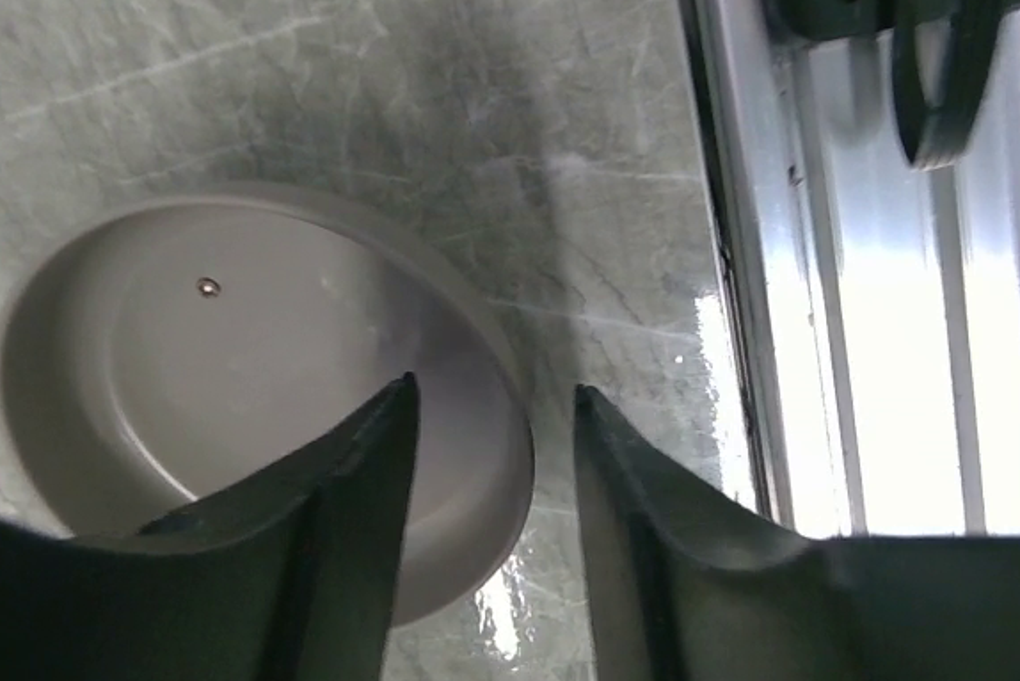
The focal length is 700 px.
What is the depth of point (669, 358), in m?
0.171
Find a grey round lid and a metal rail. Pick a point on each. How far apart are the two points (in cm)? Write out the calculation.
Grey round lid: pixel (192, 372), depth ≈ 16.5 cm
Metal rail: pixel (848, 319), depth ≈ 16.8 cm
Difference in the image plane ≈ 15.8 cm
Depth difference = 16.8 − 16.5 = 0.3 cm
Straight-line distance = √(difference in the image plane² + depth difference²) = √(15.8² + 0.3²) = 15.8 cm
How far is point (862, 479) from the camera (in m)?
0.175
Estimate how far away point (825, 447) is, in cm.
17.4
